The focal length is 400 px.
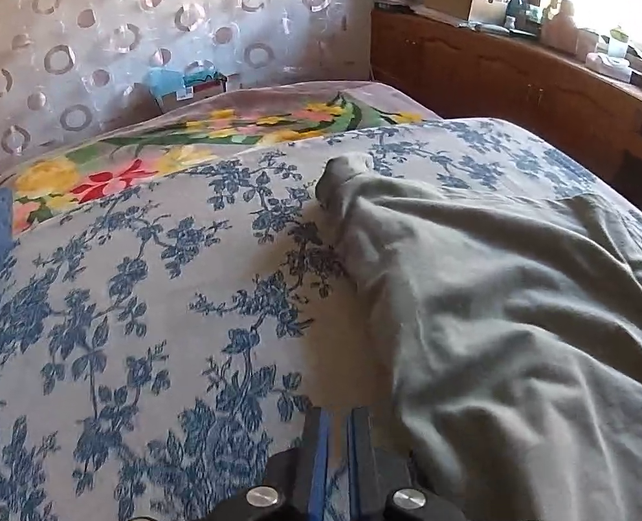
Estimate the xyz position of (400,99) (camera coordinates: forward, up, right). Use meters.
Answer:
(1.211, 0.530, 0.247)

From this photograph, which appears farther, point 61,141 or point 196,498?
point 61,141

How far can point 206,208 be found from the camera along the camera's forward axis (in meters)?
0.25

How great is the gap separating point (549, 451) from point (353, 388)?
79 millimetres

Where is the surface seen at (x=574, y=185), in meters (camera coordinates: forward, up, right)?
(0.289, 0.072, 0.213)

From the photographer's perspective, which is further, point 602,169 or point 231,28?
point 231,28

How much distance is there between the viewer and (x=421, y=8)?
153.9 cm

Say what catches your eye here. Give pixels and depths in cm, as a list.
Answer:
- grey-green pants (512, 329): 15.1 cm

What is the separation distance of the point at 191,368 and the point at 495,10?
180.4cm

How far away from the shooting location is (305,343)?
0.556 ft

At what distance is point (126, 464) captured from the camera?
0.13 meters

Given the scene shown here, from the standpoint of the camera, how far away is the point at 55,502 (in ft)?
0.36

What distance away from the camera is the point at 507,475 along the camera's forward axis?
10.4cm

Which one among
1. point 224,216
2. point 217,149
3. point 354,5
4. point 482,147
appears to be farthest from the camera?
point 354,5

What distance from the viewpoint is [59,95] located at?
4.654 feet

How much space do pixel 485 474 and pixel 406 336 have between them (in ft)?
0.19

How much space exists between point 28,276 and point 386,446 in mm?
238

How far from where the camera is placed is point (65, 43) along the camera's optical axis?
4.260 feet
